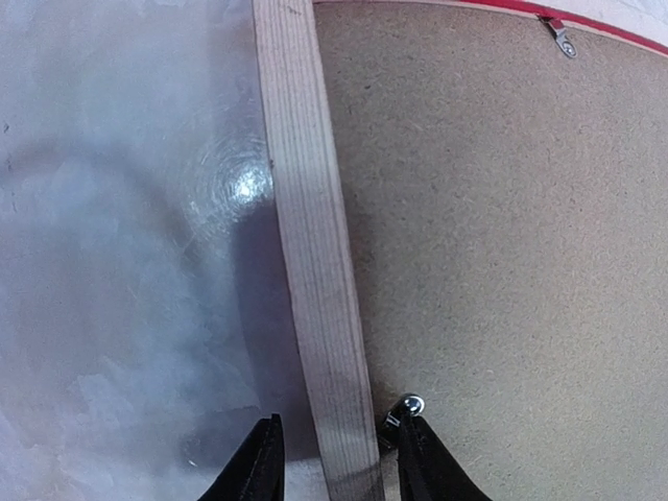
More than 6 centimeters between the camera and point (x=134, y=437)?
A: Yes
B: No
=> A
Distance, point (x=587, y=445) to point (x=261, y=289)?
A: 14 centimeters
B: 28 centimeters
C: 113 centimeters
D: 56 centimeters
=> A
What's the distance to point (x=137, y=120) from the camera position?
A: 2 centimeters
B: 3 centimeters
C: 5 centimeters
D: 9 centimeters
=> D
